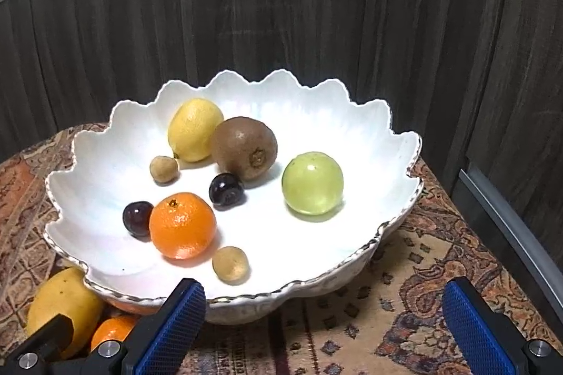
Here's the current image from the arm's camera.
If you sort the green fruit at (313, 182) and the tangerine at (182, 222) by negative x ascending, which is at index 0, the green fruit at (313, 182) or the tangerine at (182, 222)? the green fruit
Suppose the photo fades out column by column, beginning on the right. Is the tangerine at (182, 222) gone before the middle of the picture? no
